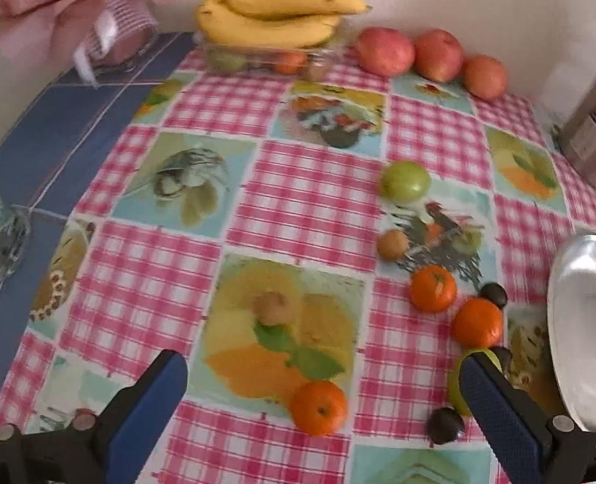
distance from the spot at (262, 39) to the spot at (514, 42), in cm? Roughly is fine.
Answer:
approx. 38 centimetres
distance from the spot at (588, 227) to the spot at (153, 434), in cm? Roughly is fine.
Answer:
approx. 47 centimetres
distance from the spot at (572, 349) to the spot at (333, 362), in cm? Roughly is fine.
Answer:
approx. 24 centimetres
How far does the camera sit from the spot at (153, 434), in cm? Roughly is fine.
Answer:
approx. 8 centimetres
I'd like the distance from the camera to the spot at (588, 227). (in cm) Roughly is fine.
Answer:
approx. 29 centimetres
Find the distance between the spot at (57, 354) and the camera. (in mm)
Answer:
approx. 215 millimetres
